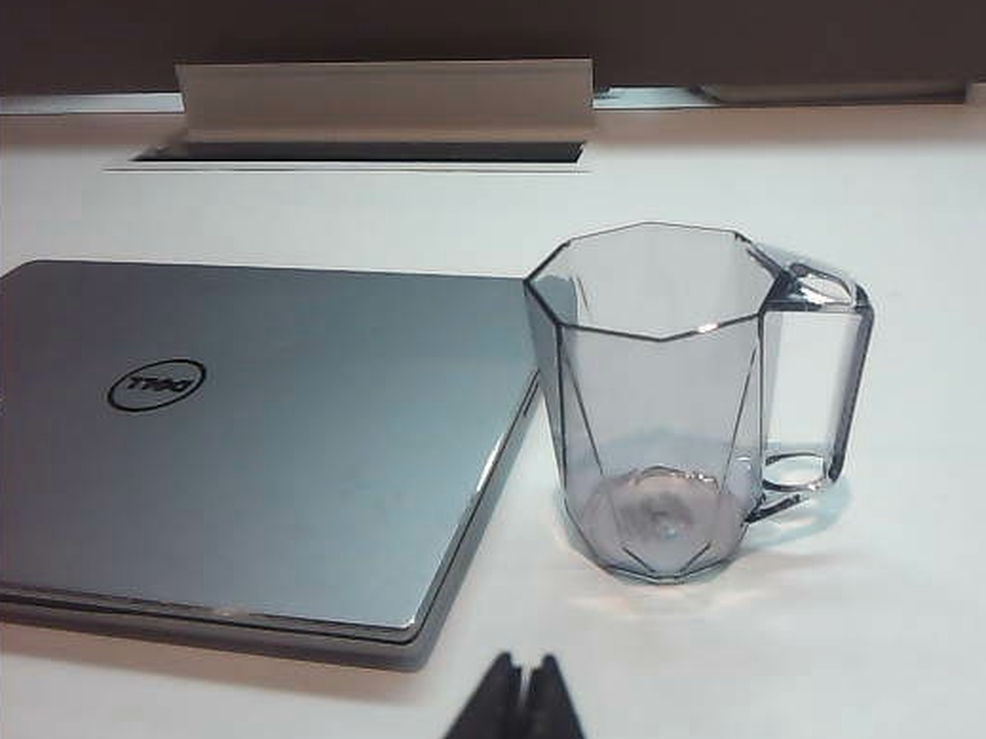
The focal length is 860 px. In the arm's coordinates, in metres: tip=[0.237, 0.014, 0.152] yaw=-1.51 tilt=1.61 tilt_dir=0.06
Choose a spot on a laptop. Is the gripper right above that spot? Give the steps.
Laptop: pixel (259, 460)
Where the gripper would land: below the image
Error right in the image ≈ -0.133 m
Error up in the image ≈ 0.200 m
Image right, in the arm's axes = (cos(yaw), sin(yaw)) = (cos(-1.51), sin(-1.51)) = (0.061, -0.998)
Image up, in the arm's axes = (-sin(yaw), cos(yaw)) = (0.998, 0.061)
Move = error right · image right + error up · image up = -0.133 · (0.061, -0.998) + 0.200 · (0.998, 0.061) = (0.191, 0.145) m
Target = tip + move = (0.237, 0.014) + (0.191, 0.145) = (0.428, 0.159) m
Distance to move = √(0.191² + 0.145²) = 0.240 m
Lined up (within 0.02 m)? 0.240 ≥ 0.02, so no
